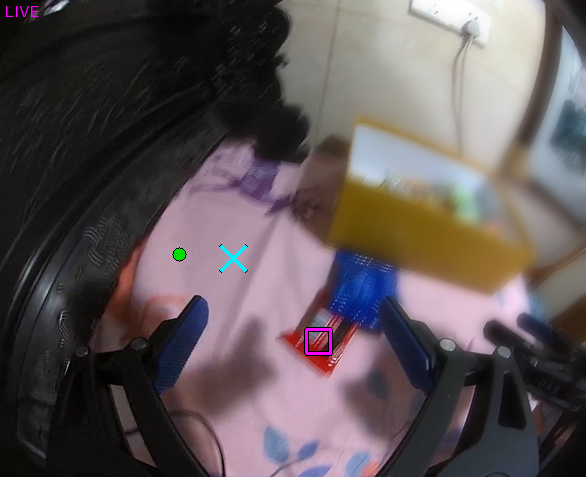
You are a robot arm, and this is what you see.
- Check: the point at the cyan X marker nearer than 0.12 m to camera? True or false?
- False
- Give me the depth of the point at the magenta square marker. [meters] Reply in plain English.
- Measured from the camera, the point at the magenta square marker is 0.216 m away.
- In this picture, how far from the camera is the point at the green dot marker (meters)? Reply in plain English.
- The point at the green dot marker has a depth from the camera of 0.281 m.
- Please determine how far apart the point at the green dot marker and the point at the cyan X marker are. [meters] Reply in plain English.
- The point at the green dot marker and the point at the cyan X marker sit about 0.076 m from each other.
